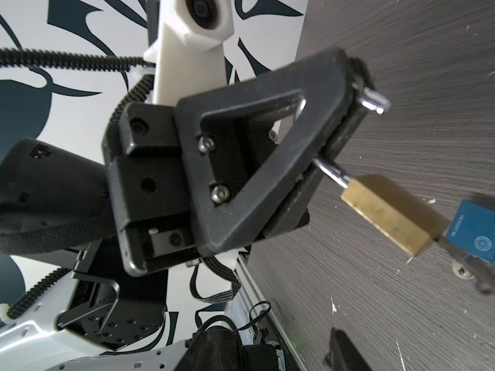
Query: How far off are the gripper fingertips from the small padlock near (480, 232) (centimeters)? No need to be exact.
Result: About 19 cm
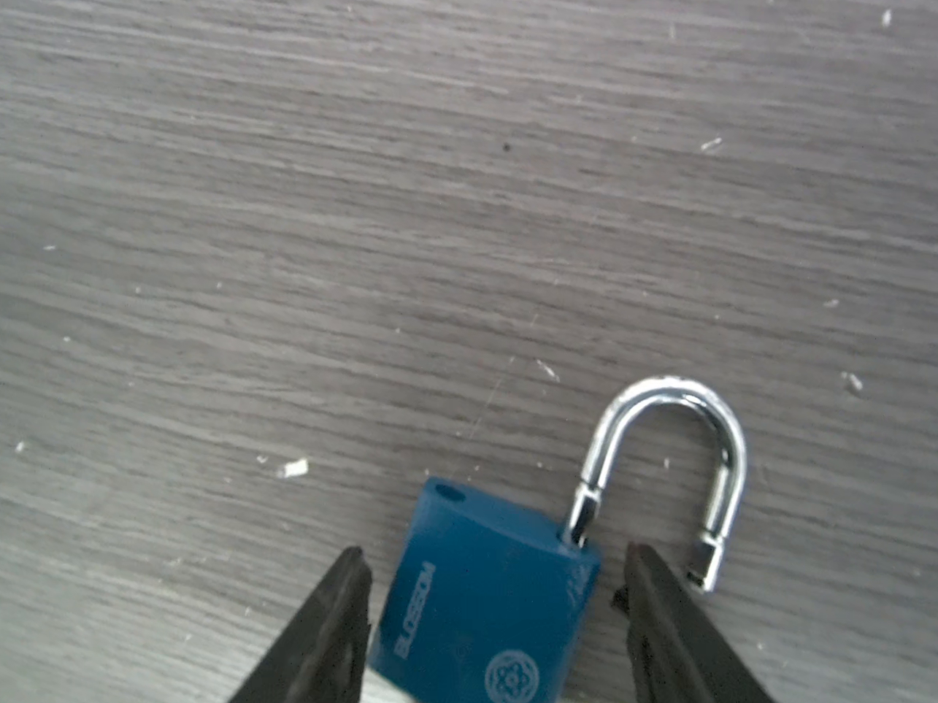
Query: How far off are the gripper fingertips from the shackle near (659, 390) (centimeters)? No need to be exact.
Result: About 5 cm
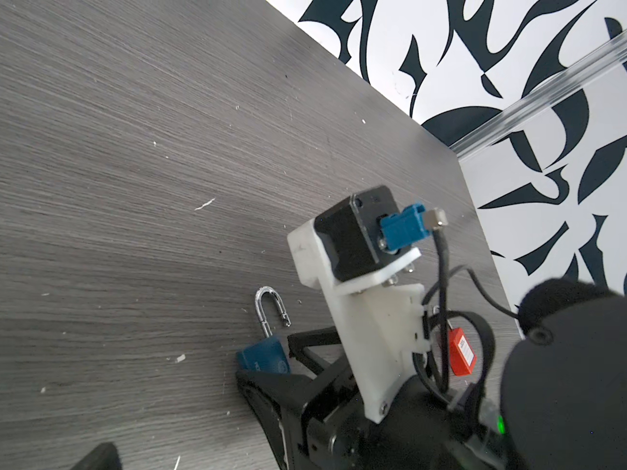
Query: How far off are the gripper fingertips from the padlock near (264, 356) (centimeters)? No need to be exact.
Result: About 14 cm
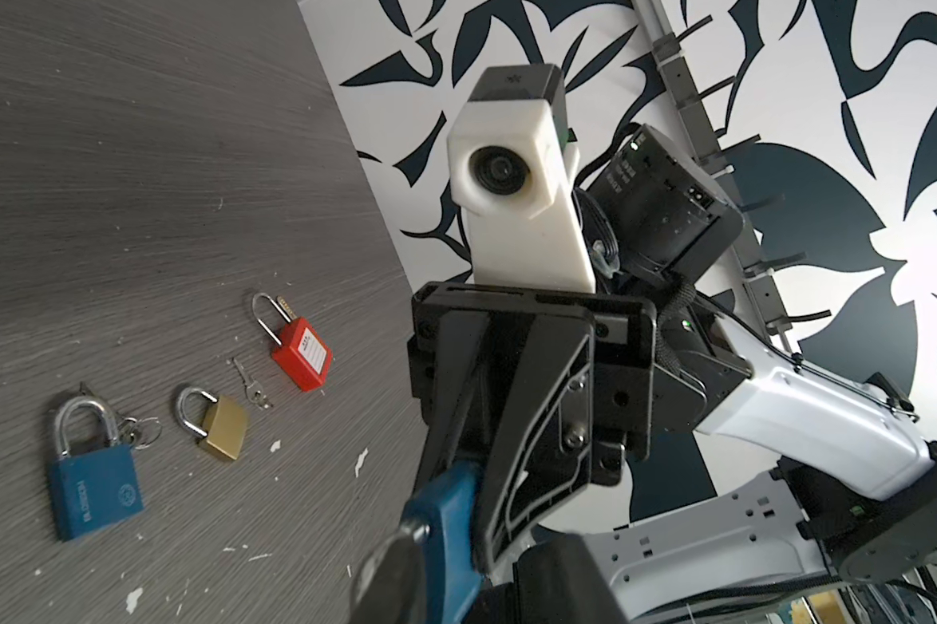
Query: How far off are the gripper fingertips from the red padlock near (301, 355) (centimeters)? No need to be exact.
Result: About 38 cm
